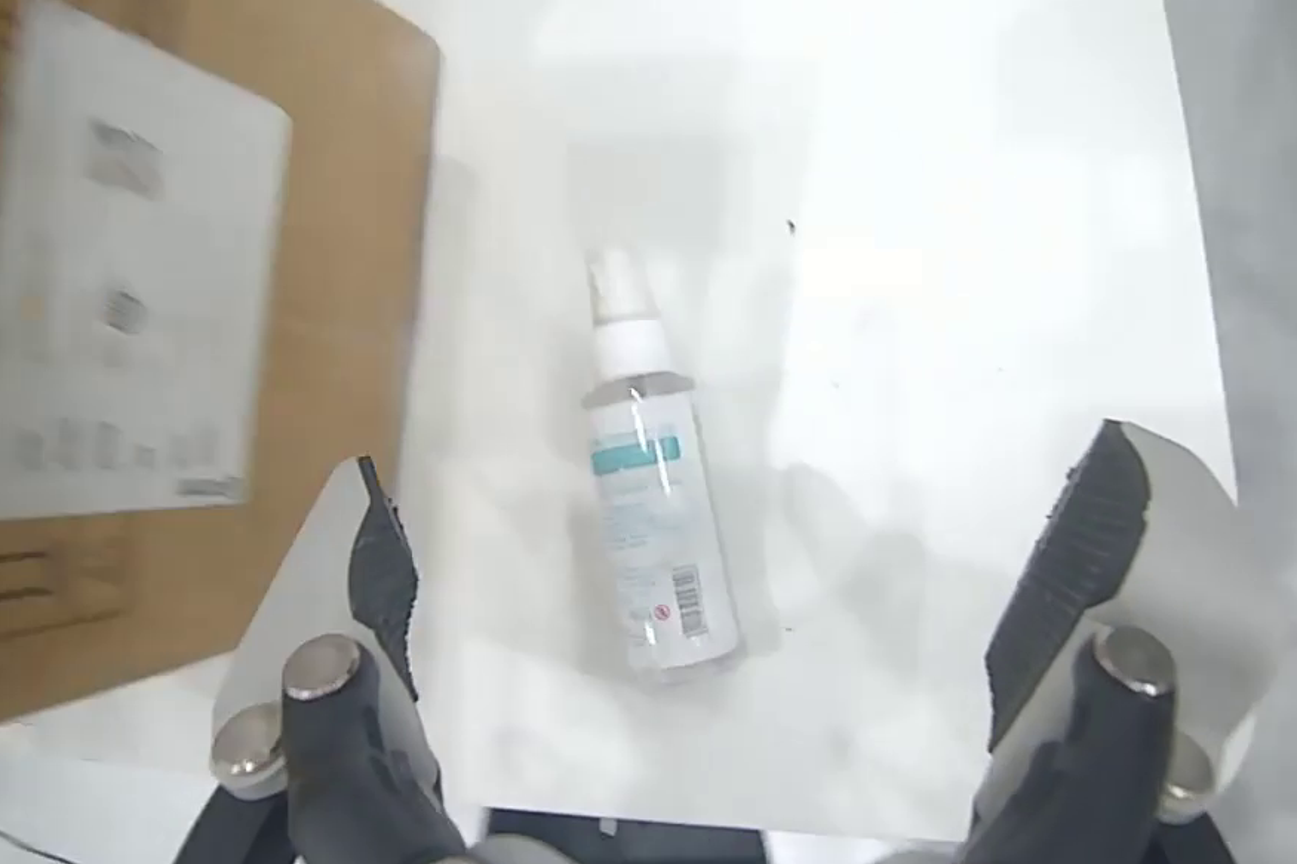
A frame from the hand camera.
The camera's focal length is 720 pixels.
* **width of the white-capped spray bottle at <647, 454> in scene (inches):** 1.4
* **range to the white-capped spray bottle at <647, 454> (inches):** 9.3
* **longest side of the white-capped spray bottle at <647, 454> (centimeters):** 15.1
